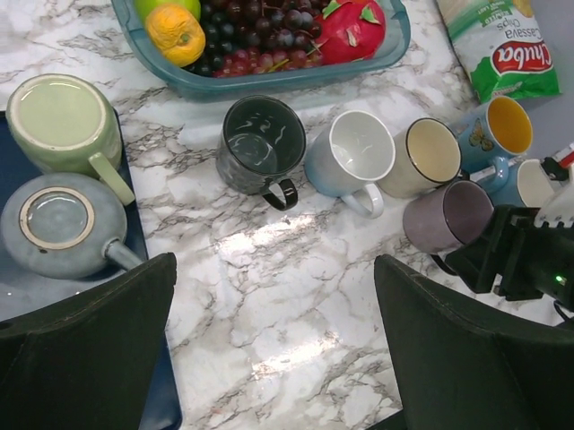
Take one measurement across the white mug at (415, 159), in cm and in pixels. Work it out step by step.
Physical span ≈ 7.9 cm
Opposite edges: (403, 131), (429, 188)
Apparent span = √((429 − 403)² + (188 − 131)²) = 63 px
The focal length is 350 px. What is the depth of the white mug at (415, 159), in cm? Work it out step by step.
Distance = focal length × physical span / apparent span = 350 × 7.9 / 63 = 43.9 cm
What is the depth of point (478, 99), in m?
0.623
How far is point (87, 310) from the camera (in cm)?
8.8
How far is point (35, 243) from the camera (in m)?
0.277
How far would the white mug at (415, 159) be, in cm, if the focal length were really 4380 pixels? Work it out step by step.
Distance = focal length × physical span / apparent span = 4380 × 7.9 / 63 = 549.2 cm
